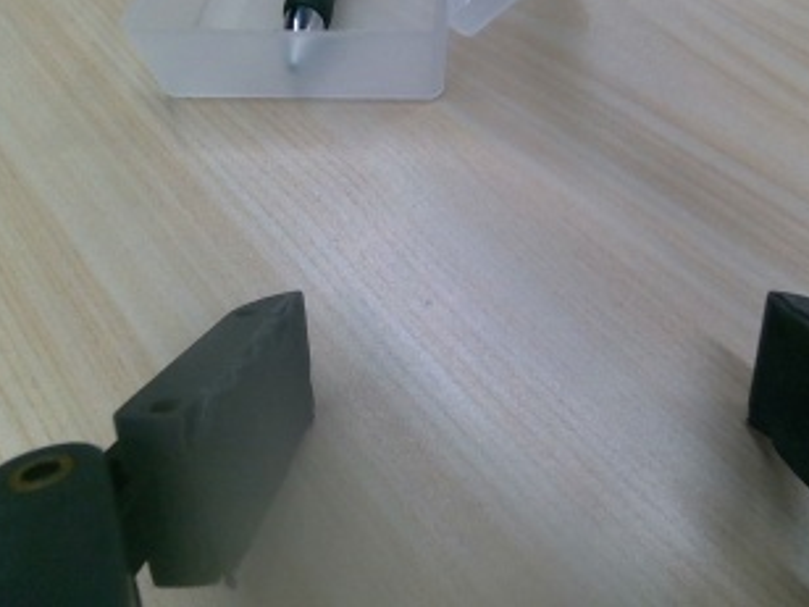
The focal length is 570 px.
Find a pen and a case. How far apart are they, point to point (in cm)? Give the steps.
Pen: pixel (311, 3), depth ≈ 14.1 cm
Case: pixel (240, 48), depth ≈ 12.6 cm
Gap across the image ≈ 2.1 cm
Depth gap = 14.1 - 12.6 = 1.5 cm
Straight-line distance = √(gap across the image² + depth gap²) = √(2.1² + 1.5²) = 2.6 cm
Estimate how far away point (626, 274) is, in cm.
11.6
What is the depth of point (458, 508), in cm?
9.4
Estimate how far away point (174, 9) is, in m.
0.15
